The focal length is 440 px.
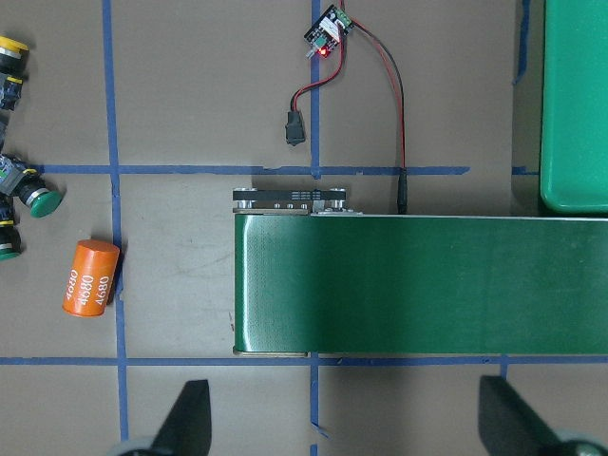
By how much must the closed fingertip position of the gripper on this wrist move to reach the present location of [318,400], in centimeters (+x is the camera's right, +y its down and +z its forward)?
(0.2, 16.3, 40.1)

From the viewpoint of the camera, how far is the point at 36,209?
1.663ft

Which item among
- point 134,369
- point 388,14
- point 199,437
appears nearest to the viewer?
point 199,437

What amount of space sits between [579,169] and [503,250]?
0.553 feet

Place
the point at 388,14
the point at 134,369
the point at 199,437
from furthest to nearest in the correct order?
the point at 134,369 > the point at 388,14 > the point at 199,437

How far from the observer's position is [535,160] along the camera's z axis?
528 millimetres

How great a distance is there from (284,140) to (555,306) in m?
0.355

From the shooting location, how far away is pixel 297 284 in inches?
18.24

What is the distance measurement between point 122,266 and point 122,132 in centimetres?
16.3

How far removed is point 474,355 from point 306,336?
0.765 feet

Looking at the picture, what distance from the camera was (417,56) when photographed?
51.8 centimetres

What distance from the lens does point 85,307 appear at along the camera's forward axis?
1.672 ft

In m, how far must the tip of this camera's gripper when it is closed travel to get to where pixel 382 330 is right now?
0.320

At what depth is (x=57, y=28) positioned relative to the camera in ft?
1.674

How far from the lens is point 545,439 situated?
11.0 cm

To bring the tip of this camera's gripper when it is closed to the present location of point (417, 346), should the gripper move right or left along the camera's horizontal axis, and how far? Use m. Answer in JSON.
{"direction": "right", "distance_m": 0.106}

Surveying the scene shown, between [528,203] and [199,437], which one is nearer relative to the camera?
[199,437]

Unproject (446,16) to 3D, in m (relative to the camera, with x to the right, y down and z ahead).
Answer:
(0.161, -0.247, 0.513)

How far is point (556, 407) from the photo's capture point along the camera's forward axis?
0.568 metres

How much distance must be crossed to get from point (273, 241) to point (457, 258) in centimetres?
19.5

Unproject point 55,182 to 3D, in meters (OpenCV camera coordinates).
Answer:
(-0.306, -0.054, 0.532)

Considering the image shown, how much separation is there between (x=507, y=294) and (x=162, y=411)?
1.449ft

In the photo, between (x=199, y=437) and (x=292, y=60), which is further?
(x=292, y=60)

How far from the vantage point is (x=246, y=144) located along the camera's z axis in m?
0.527

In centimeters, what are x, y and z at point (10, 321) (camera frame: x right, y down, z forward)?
(-37.3, 11.8, 54.9)

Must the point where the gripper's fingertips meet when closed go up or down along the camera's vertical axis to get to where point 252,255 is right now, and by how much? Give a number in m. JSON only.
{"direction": "up", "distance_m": 0.029}

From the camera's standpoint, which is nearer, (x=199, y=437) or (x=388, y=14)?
(x=199, y=437)
